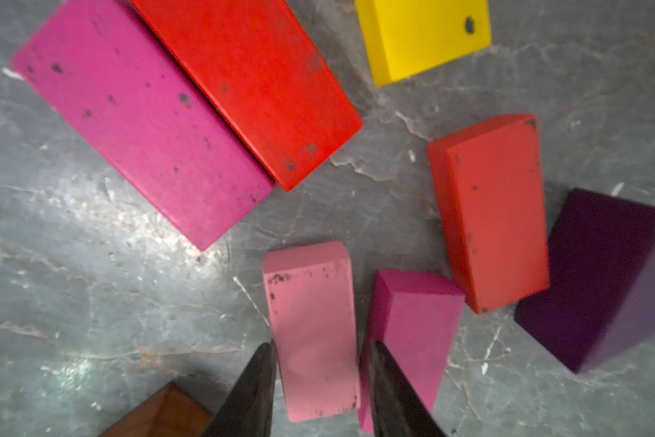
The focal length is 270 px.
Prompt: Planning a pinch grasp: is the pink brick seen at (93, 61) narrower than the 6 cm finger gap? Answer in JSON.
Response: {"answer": true}

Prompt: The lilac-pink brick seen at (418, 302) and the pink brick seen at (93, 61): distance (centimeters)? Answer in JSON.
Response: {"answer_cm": 11.3}

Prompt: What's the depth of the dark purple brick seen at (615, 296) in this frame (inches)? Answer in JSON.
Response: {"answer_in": 3.4}

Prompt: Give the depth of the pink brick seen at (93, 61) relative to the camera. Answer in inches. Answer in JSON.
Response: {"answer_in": 2.5}

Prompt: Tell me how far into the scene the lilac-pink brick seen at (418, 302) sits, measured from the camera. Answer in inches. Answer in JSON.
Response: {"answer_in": 3.7}

